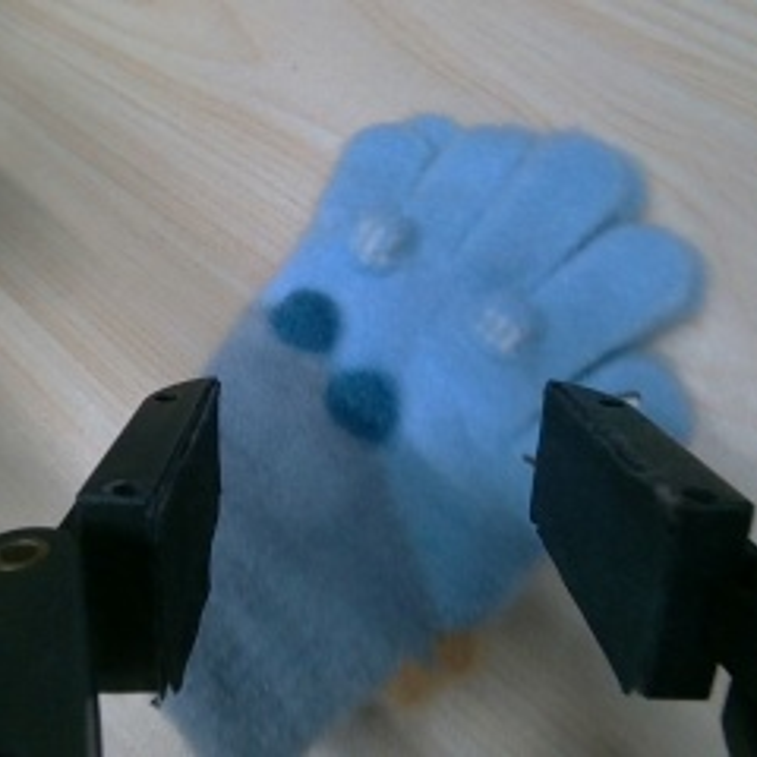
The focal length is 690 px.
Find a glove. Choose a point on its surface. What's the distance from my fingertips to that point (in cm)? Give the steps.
Where the fingertips would meet: at (365, 418), depth ~ 11.2 cm
Glove: at (465, 332), depth ~ 13.3 cm
Forward = object depth - fingertip depth = 13.3 - 11.2 = 2.1 cm
Right of the fingertips ~ 2.1 cm
Down from the fingertips ~ -1.5 cm
Straight-line distance = sqrt(forward**2 + right**2 + down**2) = sqrt(2.1**2 + 2.1**2 + (-1.5)**2) = 3.3 cm
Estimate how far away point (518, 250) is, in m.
0.14
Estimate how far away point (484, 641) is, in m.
0.13
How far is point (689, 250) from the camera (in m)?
0.14
